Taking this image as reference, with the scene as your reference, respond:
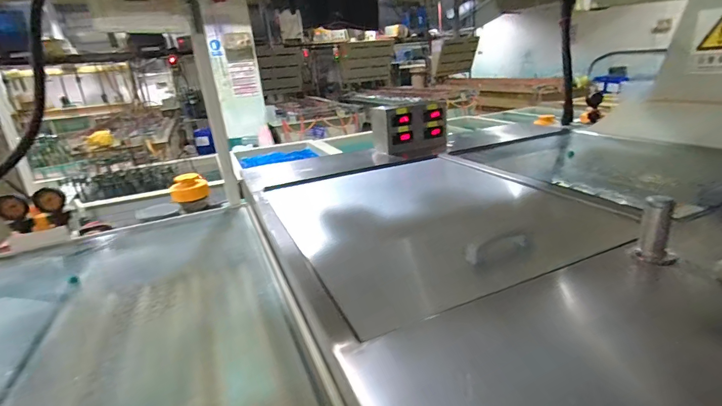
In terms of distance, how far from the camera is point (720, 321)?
1.966ft

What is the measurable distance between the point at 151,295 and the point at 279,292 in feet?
1.696

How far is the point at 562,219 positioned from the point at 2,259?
167.9 centimetres

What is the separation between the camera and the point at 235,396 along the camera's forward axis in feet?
2.229

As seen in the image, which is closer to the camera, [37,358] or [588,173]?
[37,358]

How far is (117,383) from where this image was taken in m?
0.765

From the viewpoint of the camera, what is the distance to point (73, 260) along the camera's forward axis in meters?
1.053

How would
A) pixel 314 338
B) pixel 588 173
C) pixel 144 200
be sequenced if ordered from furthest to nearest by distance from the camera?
pixel 144 200
pixel 588 173
pixel 314 338

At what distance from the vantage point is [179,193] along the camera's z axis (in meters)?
1.466

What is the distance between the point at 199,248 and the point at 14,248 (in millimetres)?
502

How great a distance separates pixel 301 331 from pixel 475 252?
339 mm

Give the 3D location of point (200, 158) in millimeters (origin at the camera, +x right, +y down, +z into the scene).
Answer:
(-1151, -322, 2665)

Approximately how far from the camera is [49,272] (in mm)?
1005

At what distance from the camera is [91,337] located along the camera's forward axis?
89.4 cm

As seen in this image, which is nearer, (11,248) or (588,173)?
(11,248)

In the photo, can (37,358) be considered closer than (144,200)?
Yes

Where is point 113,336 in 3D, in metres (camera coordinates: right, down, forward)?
(-0.603, 0.324, 0.901)

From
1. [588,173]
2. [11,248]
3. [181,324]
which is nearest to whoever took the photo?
[181,324]

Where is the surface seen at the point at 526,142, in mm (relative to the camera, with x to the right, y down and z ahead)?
(874, -319, 1955)

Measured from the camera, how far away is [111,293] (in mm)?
1019

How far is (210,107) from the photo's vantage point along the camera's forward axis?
3.954 ft

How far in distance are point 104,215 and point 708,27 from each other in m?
3.018

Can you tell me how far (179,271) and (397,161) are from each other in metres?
0.906
